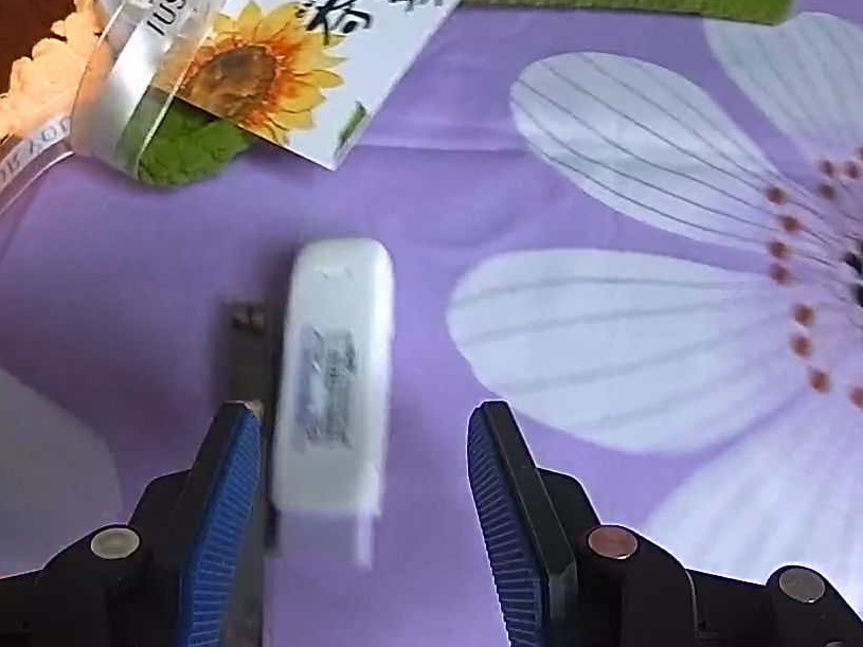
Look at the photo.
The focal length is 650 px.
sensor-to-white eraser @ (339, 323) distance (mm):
149
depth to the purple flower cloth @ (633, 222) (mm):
167
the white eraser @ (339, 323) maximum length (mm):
73
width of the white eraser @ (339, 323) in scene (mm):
25
